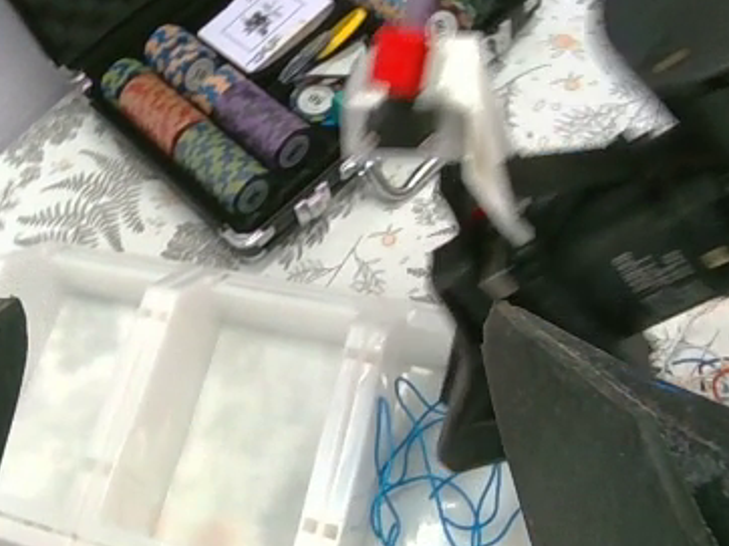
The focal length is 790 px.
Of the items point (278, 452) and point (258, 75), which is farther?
point (258, 75)

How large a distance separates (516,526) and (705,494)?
0.38 meters

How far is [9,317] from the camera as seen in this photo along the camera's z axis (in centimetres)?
13.5

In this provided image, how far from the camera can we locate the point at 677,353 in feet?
1.59

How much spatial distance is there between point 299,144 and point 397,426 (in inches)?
7.86

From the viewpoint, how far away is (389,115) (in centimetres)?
25.1

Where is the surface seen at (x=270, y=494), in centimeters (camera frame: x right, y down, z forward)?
(-5.6, 12.9, 46.5)

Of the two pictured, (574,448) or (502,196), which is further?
(502,196)

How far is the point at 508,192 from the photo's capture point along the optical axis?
10.49 inches

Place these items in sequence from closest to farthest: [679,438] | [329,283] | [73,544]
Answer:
[679,438]
[73,544]
[329,283]

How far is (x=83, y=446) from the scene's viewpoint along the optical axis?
0.49 metres

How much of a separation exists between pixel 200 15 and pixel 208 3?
0.044 feet

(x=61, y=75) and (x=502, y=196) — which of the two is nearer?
(x=502, y=196)

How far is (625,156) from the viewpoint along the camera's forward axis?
0.889ft

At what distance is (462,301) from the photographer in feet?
0.90

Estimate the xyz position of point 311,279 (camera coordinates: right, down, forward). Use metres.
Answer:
(-0.037, 0.004, 0.530)

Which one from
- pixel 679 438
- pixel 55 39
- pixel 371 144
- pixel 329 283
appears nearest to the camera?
pixel 679 438

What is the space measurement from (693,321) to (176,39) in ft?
1.32

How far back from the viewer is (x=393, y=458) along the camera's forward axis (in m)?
0.47

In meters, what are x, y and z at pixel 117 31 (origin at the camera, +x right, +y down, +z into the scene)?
(-0.194, -0.190, 0.593)

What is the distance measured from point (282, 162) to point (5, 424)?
416 mm

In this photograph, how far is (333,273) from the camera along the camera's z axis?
0.53 meters

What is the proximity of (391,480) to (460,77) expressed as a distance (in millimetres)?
278
